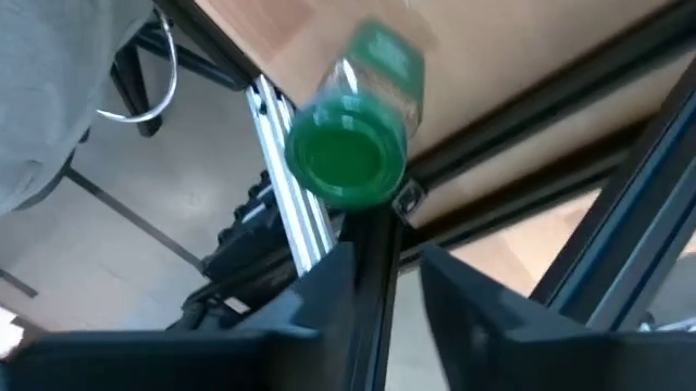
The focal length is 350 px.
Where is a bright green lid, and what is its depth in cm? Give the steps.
Pixel: (346, 139)
Edges: (345, 92), (345, 207)
Apparent size = 207 - 92 = 115 px
True size ≈ 5.0 cm
Distance from the camera = focal length * true size / apparent size = 350 * 5.0 / 115 = 15.2 cm
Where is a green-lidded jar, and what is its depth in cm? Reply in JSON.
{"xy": [359, 121], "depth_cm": 13.5}
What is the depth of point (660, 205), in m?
0.105
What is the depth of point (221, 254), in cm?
35.7
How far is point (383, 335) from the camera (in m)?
0.165
